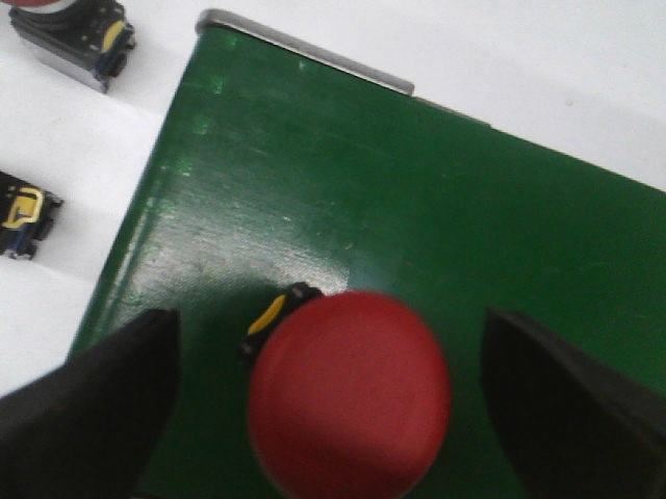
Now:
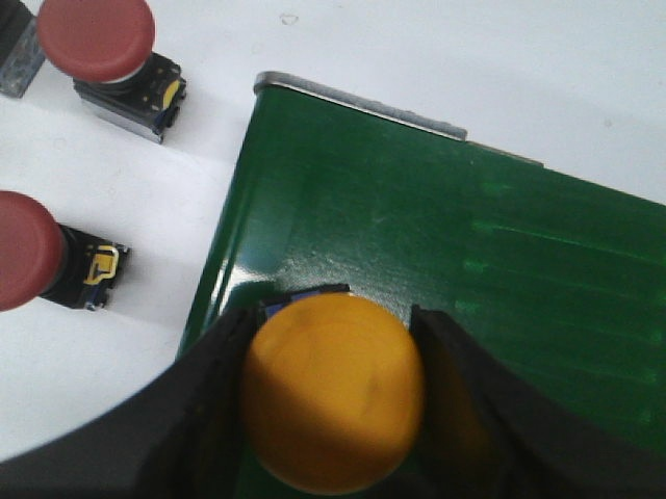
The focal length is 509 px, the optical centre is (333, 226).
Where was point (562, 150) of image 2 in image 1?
[522, 128]
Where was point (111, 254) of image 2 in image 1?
[35, 197]
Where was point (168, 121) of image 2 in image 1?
[111, 68]
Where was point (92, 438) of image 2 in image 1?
on the gripper
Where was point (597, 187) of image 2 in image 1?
[544, 151]
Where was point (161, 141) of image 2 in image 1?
[106, 91]
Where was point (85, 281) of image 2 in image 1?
[5, 224]
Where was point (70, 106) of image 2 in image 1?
[11, 49]
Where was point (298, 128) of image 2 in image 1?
[235, 69]
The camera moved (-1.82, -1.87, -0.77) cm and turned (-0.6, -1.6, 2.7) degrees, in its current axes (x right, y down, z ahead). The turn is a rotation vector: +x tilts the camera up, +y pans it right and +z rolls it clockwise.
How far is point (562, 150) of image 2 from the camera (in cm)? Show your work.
Match in image 1: (522, 128)
Lens distortion: small
Without the rotation = (522, 128) rotated by (0.6, 1.6, -2.7) degrees = (534, 112)
Shift in y = 112 - 150 = -38 px
Pixels from centre = 112 - 226 = -114 px
Depth = (focal length * move down - pixels from centre * move ahead) / shift = (509 * (-1.87) - (-114) * (-0.77)) / (-38) = (-951.83 - 87.78) / (-38) = -1039.61 / (-38) = 27.4 cm
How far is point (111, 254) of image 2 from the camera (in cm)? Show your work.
Match in image 1: (35, 197)
Lens distortion: small
Without the rotation = (35, 197) rotated by (0.6, 1.6, -2.7) degrees = (53, 206)
Shift in x = 53 - 111 = -58 px
Pixels from centre = 53 - 333 = -280 px
Depth = (focal length * move right - pixels from centre * move ahead) / shift = (509 * (-1.82) - (-280) * (-0.77)) / (-58) = (-926.38 - 215.6) / (-58) = -1141.98 / (-58) = 19.7 cm
